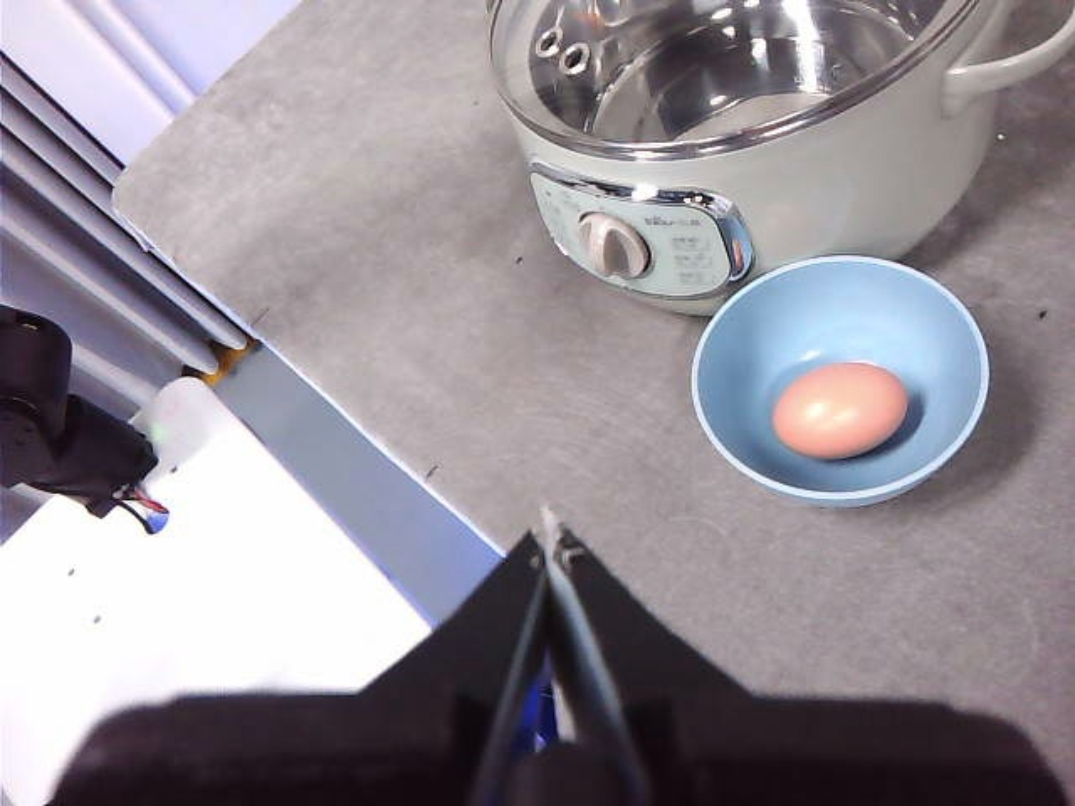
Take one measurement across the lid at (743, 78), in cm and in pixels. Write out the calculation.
Actual size ~ 18.5 cm
Opposite edges: (498, 78), (897, 78)
Apparent size = 897 - 498 = 399 px
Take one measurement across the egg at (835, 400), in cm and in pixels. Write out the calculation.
Actual size ~ 4.1 cm
Opposite edges: (825, 367), (854, 455)
Apparent size = sqrt((854 - 825)**2 + (455 - 367)**2) = 93 px
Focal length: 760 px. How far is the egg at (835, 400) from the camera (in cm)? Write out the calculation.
Distance from the camera = focal length * actual size / apparent size = 760 * 4.1 / 93 = 33.5 cm
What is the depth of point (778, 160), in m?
0.31
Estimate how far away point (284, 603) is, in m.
0.45
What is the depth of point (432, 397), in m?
0.47
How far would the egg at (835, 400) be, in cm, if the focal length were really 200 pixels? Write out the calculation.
Distance from the camera = focal length * actual size / apparent size = 200 * 4.1 / 93 = 8.8 cm
